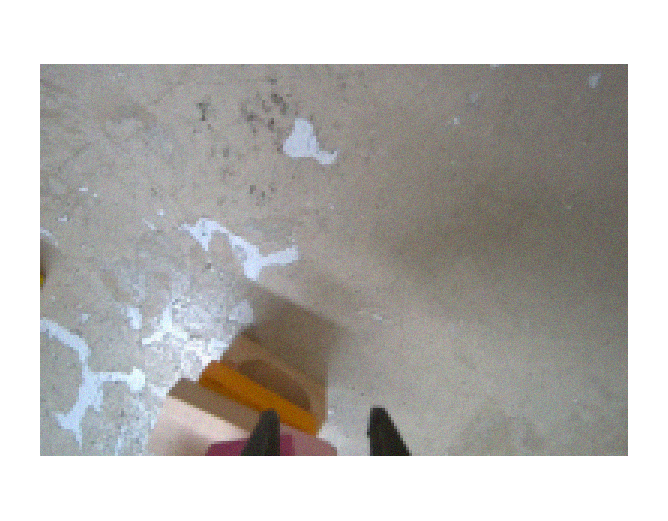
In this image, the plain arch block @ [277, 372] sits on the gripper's left.
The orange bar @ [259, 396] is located six centimetres from the end effector's fingertips.
